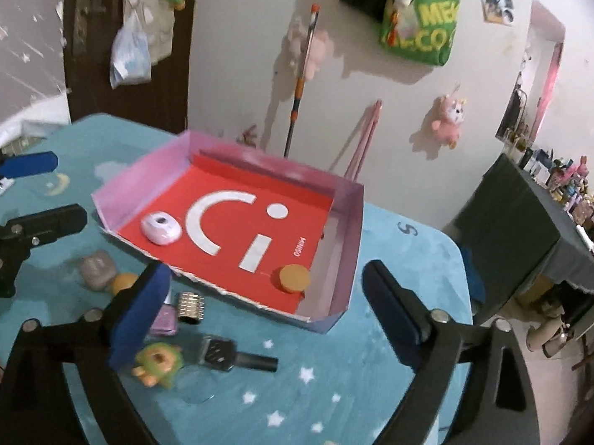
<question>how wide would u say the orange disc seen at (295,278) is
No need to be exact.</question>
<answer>4 cm.</answer>
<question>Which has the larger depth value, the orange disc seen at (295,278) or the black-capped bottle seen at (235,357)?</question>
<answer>The orange disc.</answer>
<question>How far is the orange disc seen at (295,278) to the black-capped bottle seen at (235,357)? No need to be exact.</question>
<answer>12 cm.</answer>
